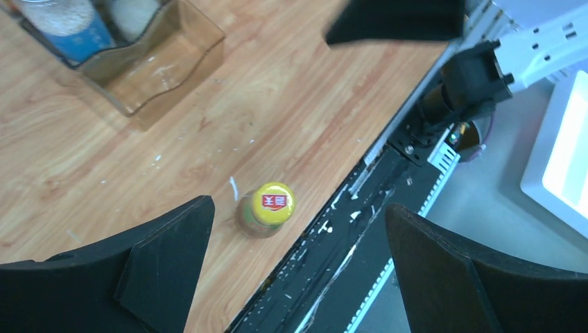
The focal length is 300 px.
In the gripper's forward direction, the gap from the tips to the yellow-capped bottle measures 4 cm.
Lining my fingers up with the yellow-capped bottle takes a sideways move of 2 cm left.
